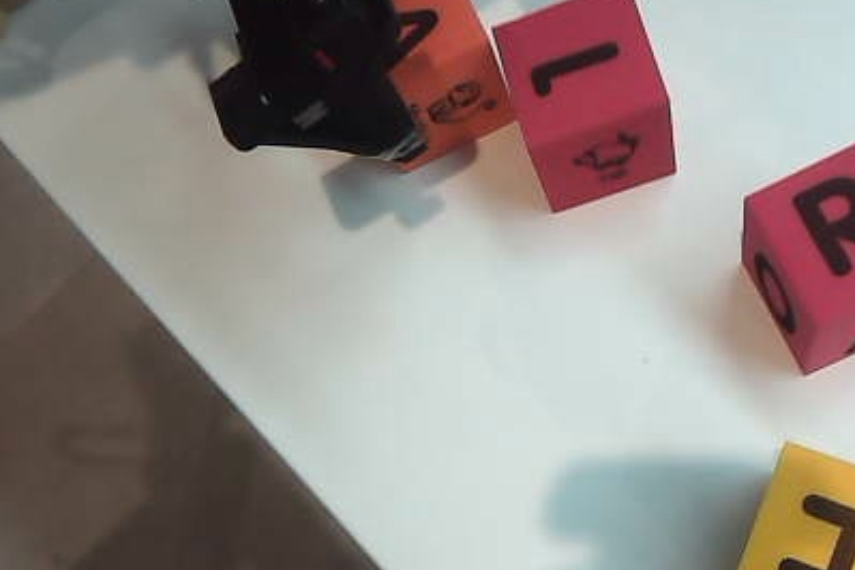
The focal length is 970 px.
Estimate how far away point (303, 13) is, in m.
0.27
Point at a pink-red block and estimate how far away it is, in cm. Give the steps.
Position in the image: (581, 69)
Edges: (558, 4), (620, 189)
Size in the image = √((620 − 558)² + (189 − 4)²) = 195 px
Actual size ≈ 6.7 cm
Distance = focal length × actual size / size in the image = 970 × 6.7 / 195 = 33.3 cm
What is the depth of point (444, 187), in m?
0.39
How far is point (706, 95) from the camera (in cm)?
37.7
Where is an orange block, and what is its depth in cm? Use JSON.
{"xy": [453, 88], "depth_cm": 35.3}
